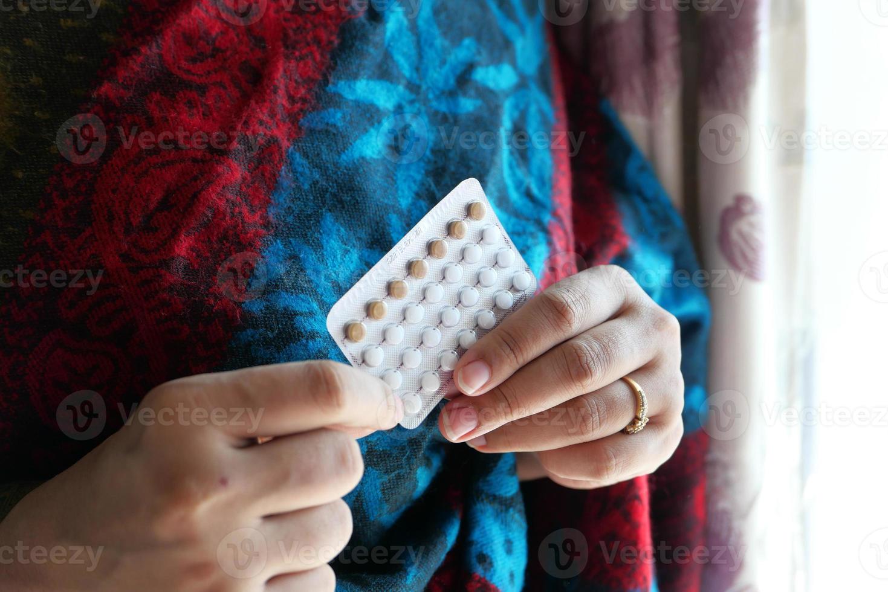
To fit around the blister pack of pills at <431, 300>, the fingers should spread 52 millimeters.
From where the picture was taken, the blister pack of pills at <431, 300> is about 333 millimeters away.
